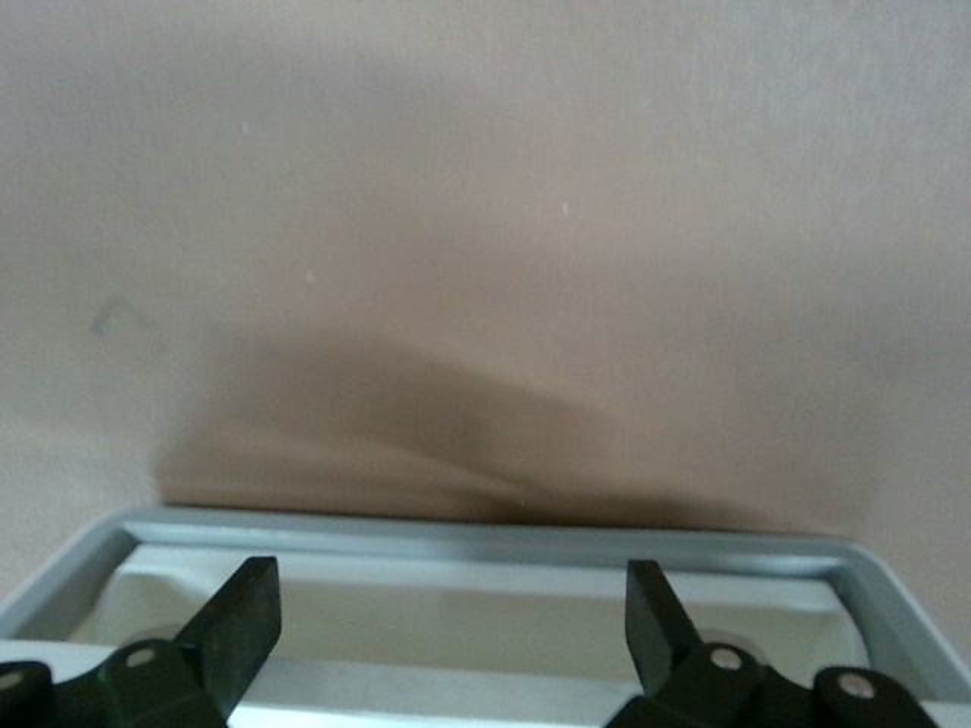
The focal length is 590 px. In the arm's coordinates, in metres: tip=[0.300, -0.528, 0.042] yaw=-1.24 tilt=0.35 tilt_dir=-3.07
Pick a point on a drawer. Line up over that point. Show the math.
Drawer: at (486, 537)
Going straight down, the gripper lands at: (453, 592)
Error right in the picture ≈ 0.005 m
Error up in the picture ≈ -0.016 m, after correcting for the viewing angle (in raw pixels, the point is above the landing spot)
Picture right, in the arm's axes = (cos(yaw), sin(yaw)) = (cos(-1.24), sin(-1.24)) = (0.325, -0.946)
Picture up, in the arm's axes = (-sin(yaw), cos(yaw)) = (0.946, 0.325)
Move = error right × picture right + error up × picture up = 0.005 × (0.325, -0.946) + (-0.016) × (0.946, 0.325) = (-0.014, -0.010) m
Goal = tip + move = (0.300, -0.528) + (-0.014, -0.010) = (0.286, -0.538) m
Distance to move = √((-0.014)² + (-0.010)²) = 0.017 m
Lined up to begin with (within 0.02 m)? 0.017 < 0.02, so yes
